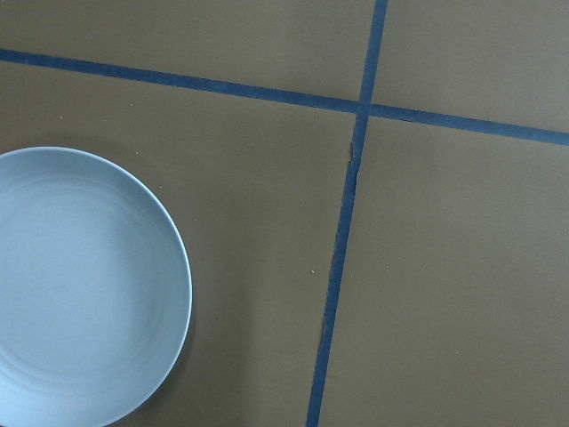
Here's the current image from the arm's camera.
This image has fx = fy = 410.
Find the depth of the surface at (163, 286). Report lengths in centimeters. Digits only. 33.3
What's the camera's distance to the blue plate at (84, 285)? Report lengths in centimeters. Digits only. 33.8
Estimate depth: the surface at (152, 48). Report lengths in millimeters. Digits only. 340
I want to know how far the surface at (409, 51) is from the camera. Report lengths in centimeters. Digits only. 33.7
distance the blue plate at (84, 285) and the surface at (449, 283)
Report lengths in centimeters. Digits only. 30.2
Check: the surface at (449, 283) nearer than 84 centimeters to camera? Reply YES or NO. YES
